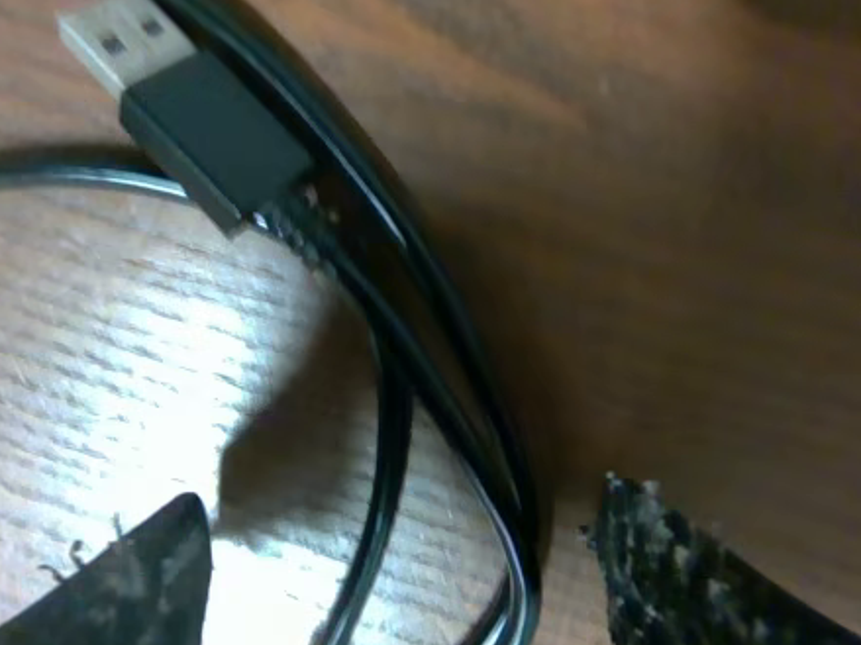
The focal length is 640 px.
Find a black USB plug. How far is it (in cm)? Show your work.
Pixel: (208, 132)
Endpoints: (136, 142), (219, 61)
Size in pixels = √((219 - 136)² + (142 - 61)²) = 116 px
True size ≈ 1.5 cm
Depth = focal length · true size / size in pixels = 640 · 1.5 / 116 = 8.3 cm
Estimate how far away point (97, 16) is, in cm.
8.5
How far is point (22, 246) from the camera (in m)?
0.095
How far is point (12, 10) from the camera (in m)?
0.087
